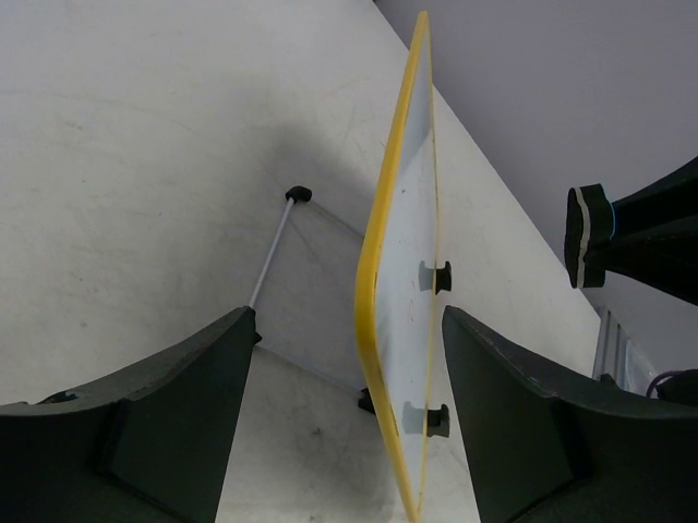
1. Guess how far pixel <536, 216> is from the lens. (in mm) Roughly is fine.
Estimated at 784 mm.
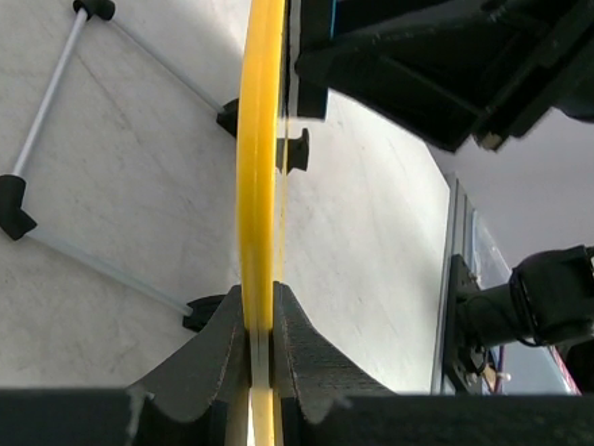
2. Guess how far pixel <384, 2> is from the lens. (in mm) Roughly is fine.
Estimated at 248 mm.
